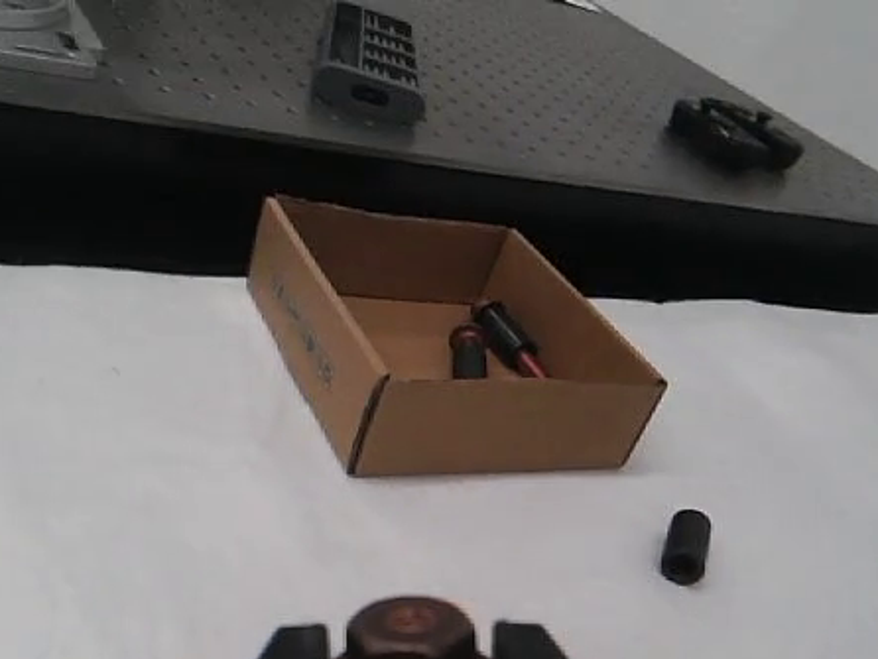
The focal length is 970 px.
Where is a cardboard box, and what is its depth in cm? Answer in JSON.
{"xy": [363, 294], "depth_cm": 52.8}
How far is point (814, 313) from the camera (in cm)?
72.8
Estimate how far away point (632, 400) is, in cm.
43.7
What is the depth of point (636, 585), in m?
0.40
